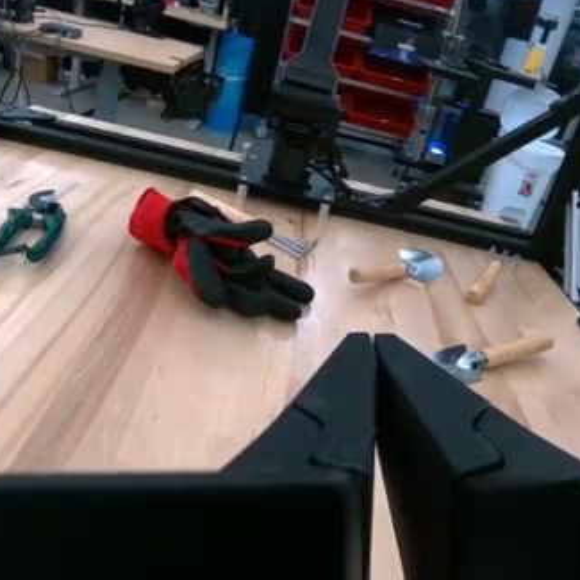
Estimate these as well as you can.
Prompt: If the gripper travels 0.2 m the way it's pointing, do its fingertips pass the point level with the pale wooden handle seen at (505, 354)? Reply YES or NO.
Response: NO

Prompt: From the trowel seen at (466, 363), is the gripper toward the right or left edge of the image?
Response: left

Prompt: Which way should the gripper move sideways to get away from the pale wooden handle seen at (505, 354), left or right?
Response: left

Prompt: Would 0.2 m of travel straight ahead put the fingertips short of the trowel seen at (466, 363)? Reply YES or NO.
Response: YES

